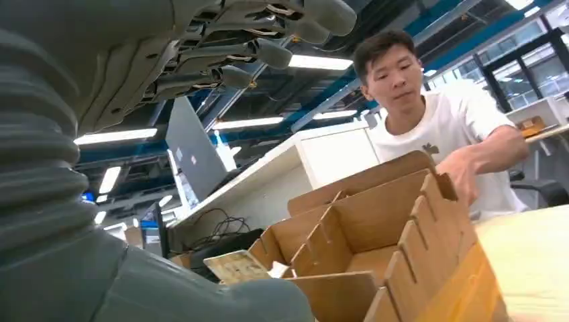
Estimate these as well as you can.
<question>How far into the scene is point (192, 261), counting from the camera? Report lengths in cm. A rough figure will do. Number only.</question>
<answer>91</answer>
